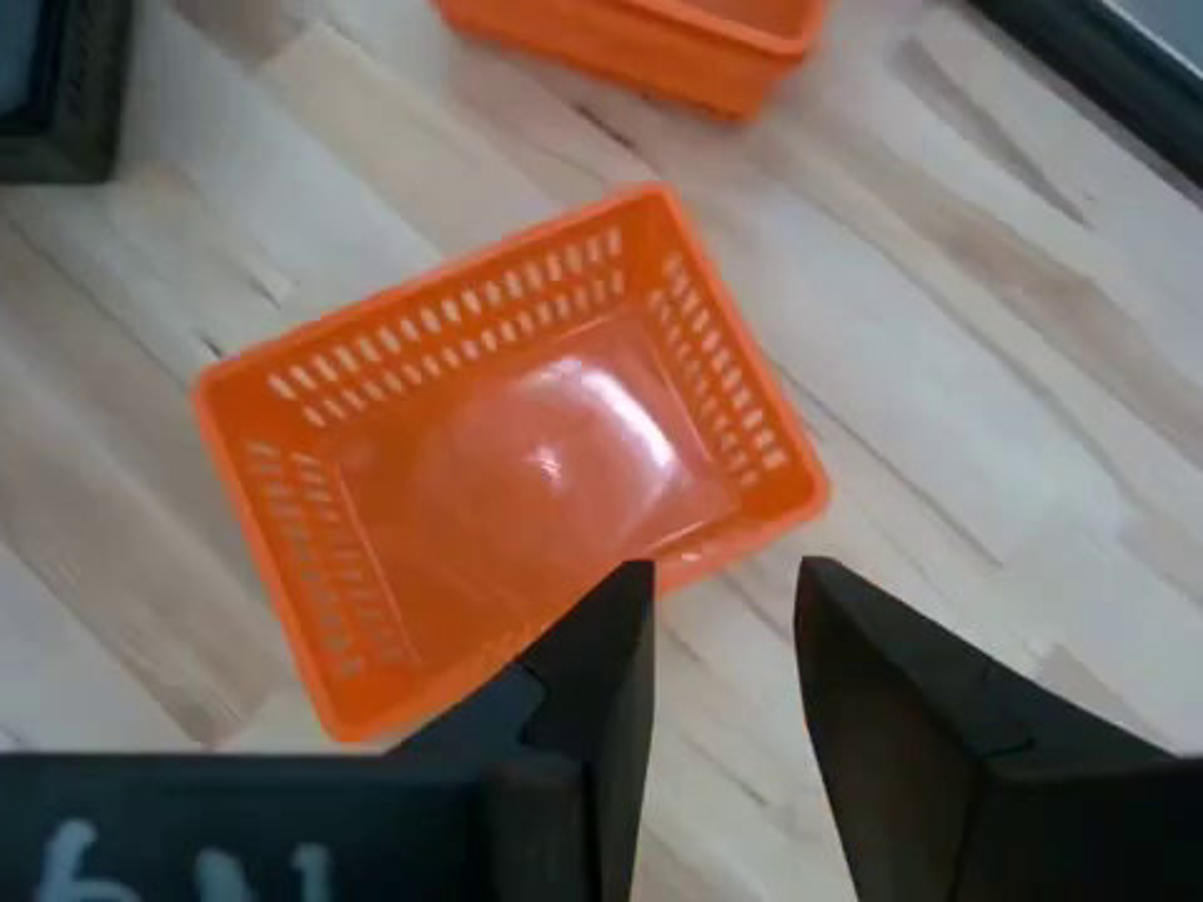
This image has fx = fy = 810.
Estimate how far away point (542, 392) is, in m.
0.288
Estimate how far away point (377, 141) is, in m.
0.305
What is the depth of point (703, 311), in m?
0.247
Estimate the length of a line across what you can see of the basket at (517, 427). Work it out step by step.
Real size ≈ 14.5 cm
Opposite edges: (262, 567), (754, 349)
Apparent size = √((754 − 262)² + (567 − 349)²) = 538 px
